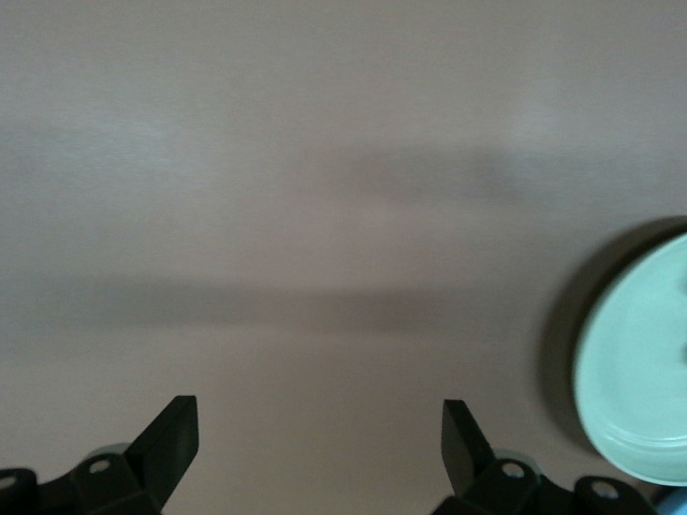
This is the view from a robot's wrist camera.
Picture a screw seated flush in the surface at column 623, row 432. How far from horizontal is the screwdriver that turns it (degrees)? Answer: ~71°
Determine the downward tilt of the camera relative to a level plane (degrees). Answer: ~77°
